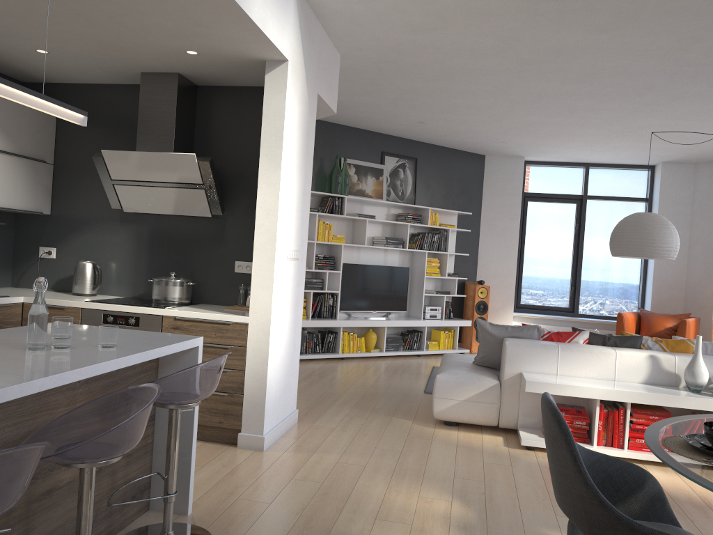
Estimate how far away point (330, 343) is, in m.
7.738
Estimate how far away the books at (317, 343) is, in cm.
765.9
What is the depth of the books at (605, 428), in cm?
442.8
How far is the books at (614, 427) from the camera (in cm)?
440.5
